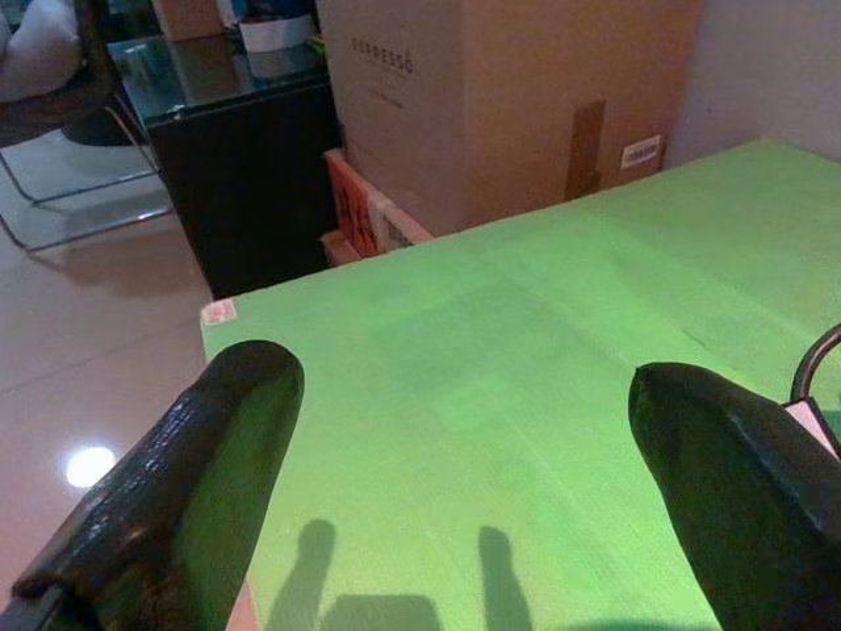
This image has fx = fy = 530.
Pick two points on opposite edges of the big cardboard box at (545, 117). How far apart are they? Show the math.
Physical span: about 43.2 cm
Endpoints: (339, 117), (674, 117)
Span in the image = 674 - 339 = 335 px
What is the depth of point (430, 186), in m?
0.593
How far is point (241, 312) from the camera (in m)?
0.376
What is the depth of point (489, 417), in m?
0.295
